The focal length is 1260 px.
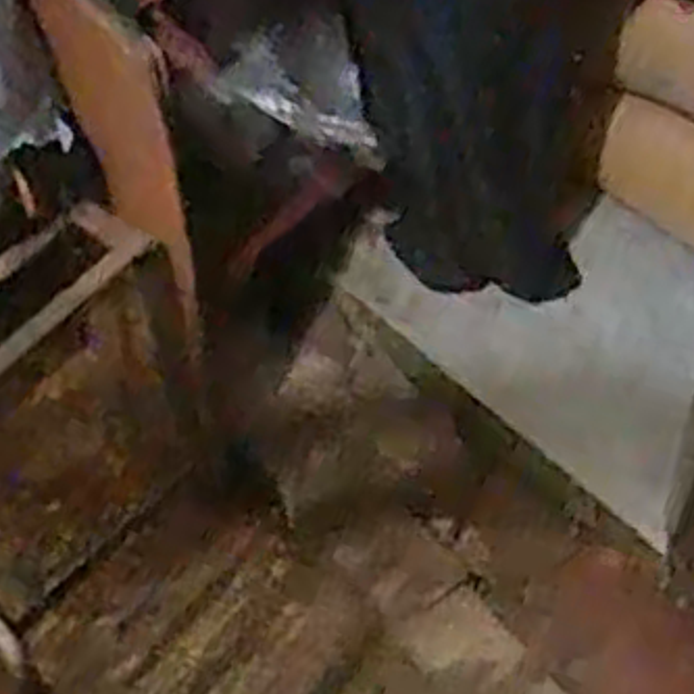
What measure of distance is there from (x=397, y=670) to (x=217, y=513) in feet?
0.903

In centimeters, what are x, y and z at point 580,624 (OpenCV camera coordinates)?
(23.7, 28.1, 125.3)

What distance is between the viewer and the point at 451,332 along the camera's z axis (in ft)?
5.356

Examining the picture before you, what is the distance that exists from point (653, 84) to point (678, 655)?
0.620 m

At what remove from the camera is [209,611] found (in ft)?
4.387

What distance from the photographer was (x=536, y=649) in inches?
49.16

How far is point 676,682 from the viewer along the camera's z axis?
1.207 meters

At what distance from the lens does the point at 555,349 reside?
5.162ft

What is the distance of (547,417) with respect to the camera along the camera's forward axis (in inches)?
63.20

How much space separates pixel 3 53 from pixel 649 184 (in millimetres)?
739

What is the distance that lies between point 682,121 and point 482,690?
2.155ft

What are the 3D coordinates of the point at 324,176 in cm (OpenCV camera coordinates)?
(-2.2, -17.9, 134.3)

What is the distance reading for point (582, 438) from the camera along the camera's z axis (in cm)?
159.2

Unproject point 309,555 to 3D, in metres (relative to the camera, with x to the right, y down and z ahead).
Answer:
(-0.039, 0.222, 1.339)

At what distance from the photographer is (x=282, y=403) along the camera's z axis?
1427mm

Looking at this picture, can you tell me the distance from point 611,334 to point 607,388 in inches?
2.90

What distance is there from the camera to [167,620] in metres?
1.346
